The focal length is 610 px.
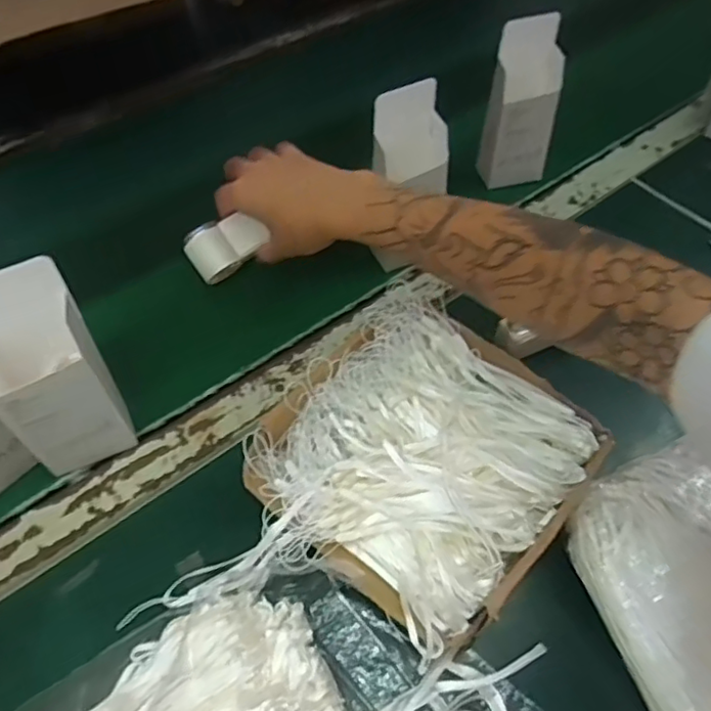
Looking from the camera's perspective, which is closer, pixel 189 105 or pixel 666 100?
pixel 189 105

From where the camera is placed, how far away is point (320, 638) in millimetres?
392

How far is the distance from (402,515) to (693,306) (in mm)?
208

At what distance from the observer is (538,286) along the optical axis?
14.21 inches

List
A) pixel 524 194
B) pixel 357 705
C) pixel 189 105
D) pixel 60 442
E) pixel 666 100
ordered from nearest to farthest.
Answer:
pixel 357 705 < pixel 60 442 < pixel 524 194 < pixel 189 105 < pixel 666 100

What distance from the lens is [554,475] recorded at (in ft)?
1.336

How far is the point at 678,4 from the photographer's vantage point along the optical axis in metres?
1.039

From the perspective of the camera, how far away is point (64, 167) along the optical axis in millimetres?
700

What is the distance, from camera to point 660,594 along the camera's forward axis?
0.360m

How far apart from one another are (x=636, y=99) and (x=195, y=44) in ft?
2.670

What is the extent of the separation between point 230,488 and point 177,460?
0.155ft

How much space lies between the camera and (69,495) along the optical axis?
44.1 cm

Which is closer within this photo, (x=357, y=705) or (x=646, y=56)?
(x=357, y=705)

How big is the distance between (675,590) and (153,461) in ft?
1.168

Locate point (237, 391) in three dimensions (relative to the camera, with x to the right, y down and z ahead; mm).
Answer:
(-95, 29, 497)

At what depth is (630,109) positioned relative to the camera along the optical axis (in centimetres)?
117.8

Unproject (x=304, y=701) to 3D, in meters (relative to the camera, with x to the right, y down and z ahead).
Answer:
(-0.028, 0.193, 0.343)

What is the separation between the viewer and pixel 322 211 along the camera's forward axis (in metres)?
0.449

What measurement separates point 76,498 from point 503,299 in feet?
1.072

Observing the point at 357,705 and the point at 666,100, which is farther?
the point at 666,100

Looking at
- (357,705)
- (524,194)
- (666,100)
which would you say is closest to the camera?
(357,705)

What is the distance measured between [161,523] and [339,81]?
73.1cm

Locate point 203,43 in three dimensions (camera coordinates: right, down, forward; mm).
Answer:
(-213, -436, 860)
